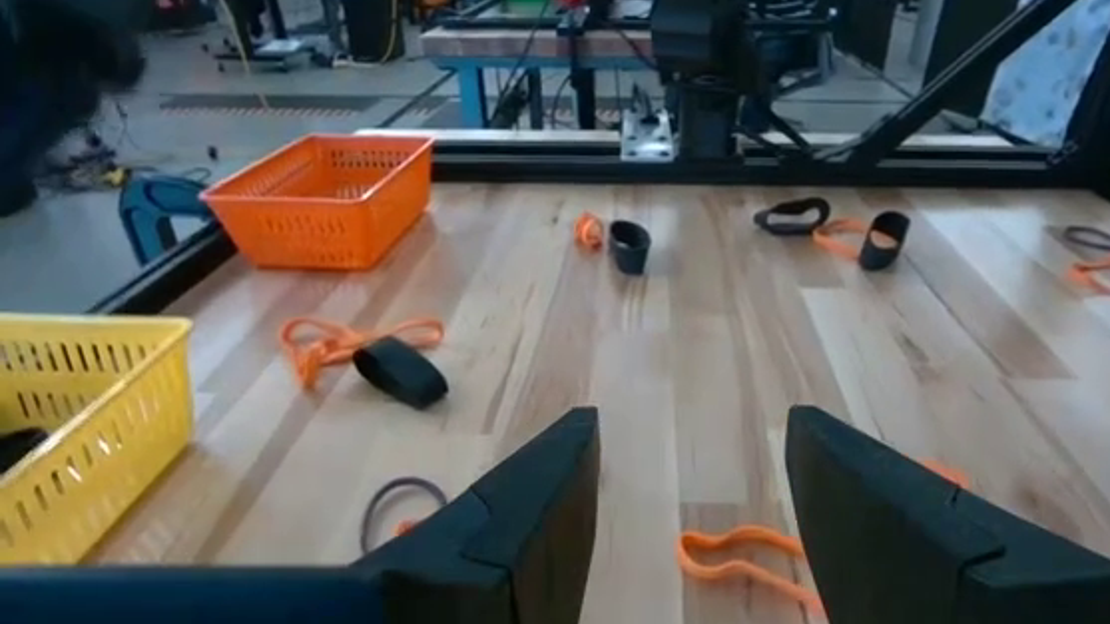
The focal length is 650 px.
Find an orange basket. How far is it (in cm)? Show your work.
Position in the image: (315, 210)
Edge pixels: (206, 202), (427, 202)
Size in pixels = 427 − 206 = 221 px
Physical size ≈ 15.4 cm
Distance from the camera = focal length × physical size ÷ size in pixels = 650 × 15.4 ÷ 221 = 45.3 cm
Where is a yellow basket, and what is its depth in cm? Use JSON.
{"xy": [64, 501], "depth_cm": 22.7}
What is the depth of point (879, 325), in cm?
39.5
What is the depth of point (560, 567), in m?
0.075
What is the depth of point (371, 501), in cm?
27.0
